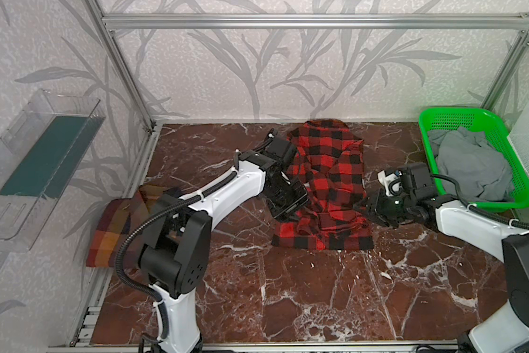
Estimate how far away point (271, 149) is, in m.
0.775
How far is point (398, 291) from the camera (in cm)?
87.1
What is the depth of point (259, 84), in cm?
117.1
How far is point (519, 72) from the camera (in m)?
1.074
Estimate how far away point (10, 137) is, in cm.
68.8
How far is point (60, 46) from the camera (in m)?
0.841
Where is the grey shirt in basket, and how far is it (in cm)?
(470, 164), 106.4 cm
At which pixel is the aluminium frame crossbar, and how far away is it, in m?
(113, 23), 0.960 m
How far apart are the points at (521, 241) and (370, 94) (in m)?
0.801
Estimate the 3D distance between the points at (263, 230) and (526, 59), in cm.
93.2
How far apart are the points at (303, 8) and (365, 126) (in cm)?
46.9
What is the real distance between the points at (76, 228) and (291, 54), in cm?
77.2
